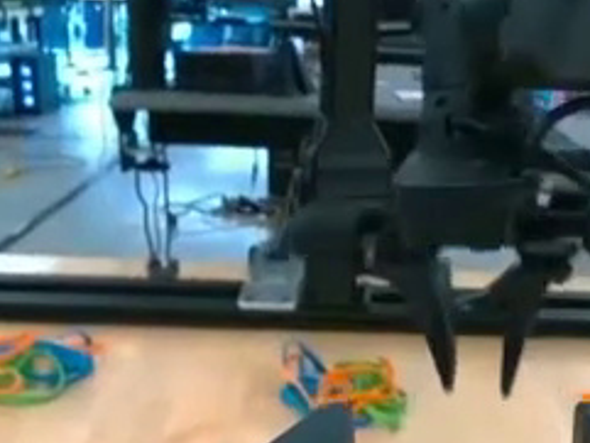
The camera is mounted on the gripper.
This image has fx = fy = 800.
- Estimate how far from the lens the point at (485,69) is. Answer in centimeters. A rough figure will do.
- 36 cm.
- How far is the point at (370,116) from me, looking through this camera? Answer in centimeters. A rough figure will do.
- 65 cm.
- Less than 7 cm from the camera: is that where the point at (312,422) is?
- No.
